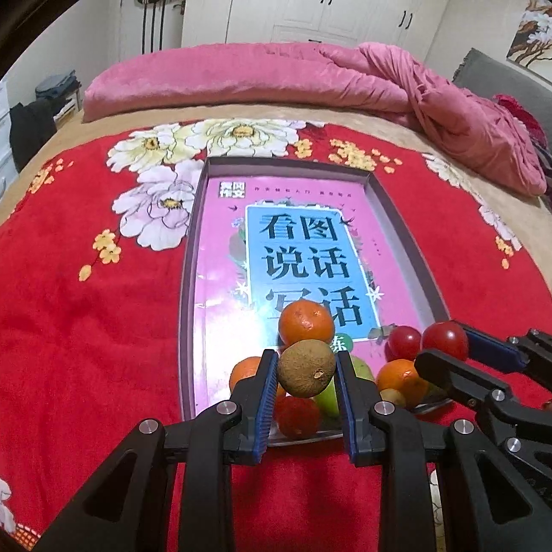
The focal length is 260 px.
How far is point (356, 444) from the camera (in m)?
0.068
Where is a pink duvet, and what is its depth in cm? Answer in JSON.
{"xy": [373, 77], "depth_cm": 57.0}
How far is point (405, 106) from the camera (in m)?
0.613
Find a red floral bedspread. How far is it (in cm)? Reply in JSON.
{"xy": [100, 290], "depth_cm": 18.5}
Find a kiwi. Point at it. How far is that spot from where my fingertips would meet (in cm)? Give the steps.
Where the fingertips would meet: at (308, 359), depth ≈ 13.1 cm
Kiwi: at (308, 363), depth ≈ 10.7 cm
Ahead = object depth - fingertip depth = 10.7 - 13.1 = -2.4 cm
Right of the fingertips ≈ 0.0 cm
Down from the fingertips ≈ -0.4 cm
Distance = √(ahead² + right² + down²) = √((-2.4)² + 0.0² + (-0.4)²) = 2.4 cm
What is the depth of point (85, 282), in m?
0.184
